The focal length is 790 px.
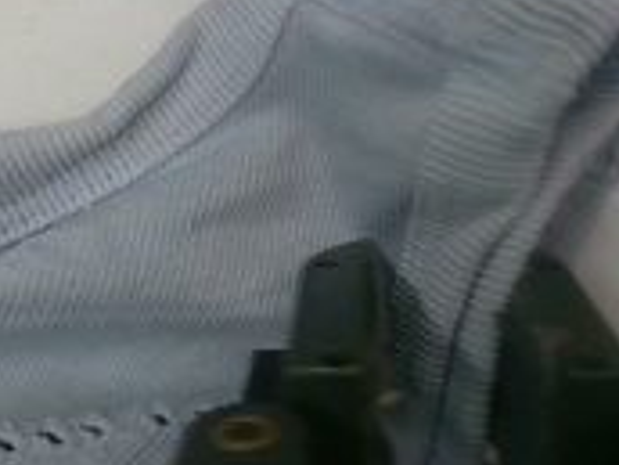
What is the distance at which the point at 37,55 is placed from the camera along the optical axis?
144 millimetres

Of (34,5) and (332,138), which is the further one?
(34,5)

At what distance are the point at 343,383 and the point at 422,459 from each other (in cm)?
2.4

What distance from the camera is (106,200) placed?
0.115m

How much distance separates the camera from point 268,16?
0.111 m

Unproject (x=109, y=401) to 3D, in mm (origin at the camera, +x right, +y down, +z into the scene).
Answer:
(-25, 22, 100)

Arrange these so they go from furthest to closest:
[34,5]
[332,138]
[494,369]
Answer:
[34,5] > [332,138] > [494,369]

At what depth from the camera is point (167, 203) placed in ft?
0.362

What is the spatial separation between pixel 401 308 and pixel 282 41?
41 millimetres

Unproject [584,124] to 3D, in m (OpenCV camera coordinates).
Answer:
(0.032, -0.013, 0.091)

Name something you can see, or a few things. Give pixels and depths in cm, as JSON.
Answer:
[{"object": "cloth", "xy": [131, 254], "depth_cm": 10.7}]

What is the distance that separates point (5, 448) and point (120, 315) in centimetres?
2.2

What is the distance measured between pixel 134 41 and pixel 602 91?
0.085 m

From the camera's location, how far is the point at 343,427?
0.241 ft

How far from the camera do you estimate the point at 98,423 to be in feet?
0.324

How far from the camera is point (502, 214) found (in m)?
0.090

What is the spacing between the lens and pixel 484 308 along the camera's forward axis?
0.295 ft

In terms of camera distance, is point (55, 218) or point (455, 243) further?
point (55, 218)
